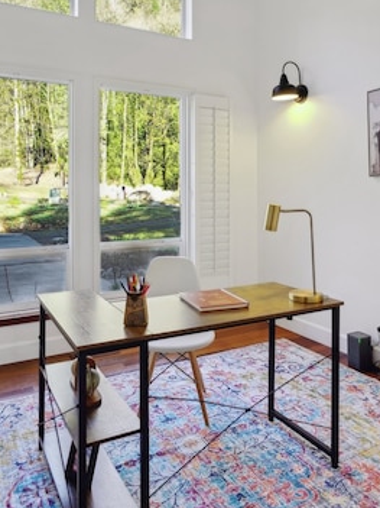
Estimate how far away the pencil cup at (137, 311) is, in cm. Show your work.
Edges: (135, 293), (135, 328)
True span ≈ 14.0 cm
Apparent span = 328 − 293 = 35 px
Focal length ≈ 430 px
Distance from the camera = focal length × true span ÷ apparent span = 430 × 14.0 ÷ 35 = 172.0 cm
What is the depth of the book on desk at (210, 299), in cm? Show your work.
Edges: (180, 294), (248, 306)
True span ≈ 33.4 cm
Apparent span = √((248 − 180)² + (306 − 294)²) = 69 px
Distance from the camera = focal length × true span ÷ apparent span = 430 × 33.4 ÷ 69 = 208.1 cm
